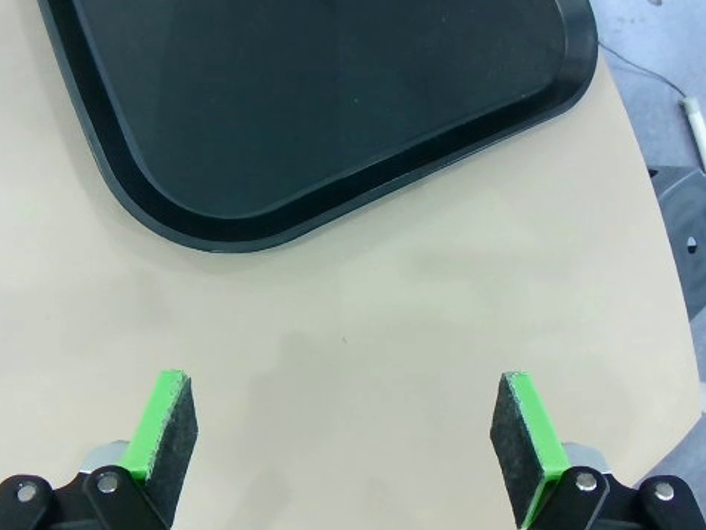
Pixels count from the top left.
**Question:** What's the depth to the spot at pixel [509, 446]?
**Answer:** About 11.9 cm.

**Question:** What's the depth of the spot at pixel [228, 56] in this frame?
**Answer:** About 22.2 cm.

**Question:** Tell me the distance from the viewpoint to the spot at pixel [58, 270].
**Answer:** About 20.8 cm.

